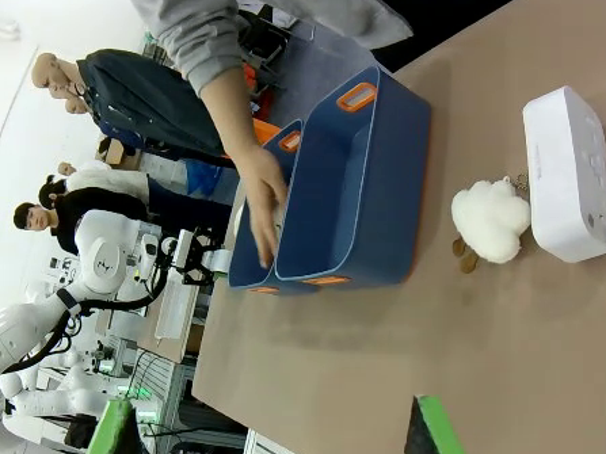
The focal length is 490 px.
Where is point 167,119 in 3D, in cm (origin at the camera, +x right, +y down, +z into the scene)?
(-62.3, -50.8, 220.4)

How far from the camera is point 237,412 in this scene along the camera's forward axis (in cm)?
89.1

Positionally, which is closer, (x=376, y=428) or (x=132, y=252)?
(x=376, y=428)

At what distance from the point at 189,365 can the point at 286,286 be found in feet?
5.122

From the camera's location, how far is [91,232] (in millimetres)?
967

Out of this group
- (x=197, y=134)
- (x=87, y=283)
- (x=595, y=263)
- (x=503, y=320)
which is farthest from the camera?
(x=197, y=134)

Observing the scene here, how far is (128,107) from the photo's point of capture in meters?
2.104

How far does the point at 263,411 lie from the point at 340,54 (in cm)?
272.6

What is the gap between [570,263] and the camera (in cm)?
38.3

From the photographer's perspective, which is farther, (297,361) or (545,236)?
(297,361)

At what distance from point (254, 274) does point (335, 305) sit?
22.9 cm

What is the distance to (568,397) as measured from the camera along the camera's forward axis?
0.338 meters

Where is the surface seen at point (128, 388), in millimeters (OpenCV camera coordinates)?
(-1050, 967, 2724)

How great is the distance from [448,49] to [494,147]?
200 mm

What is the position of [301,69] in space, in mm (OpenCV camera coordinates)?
(4, -1218, 3687)

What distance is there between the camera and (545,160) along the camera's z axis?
14.01 inches

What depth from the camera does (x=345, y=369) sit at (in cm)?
63.0

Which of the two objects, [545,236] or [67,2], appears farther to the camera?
[67,2]

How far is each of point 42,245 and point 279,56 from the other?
110.93 inches

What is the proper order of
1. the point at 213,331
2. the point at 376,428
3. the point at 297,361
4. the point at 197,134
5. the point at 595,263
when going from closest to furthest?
1. the point at 595,263
2. the point at 376,428
3. the point at 297,361
4. the point at 213,331
5. the point at 197,134

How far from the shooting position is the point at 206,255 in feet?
3.586

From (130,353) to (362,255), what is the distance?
4373mm

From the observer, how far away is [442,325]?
500 mm
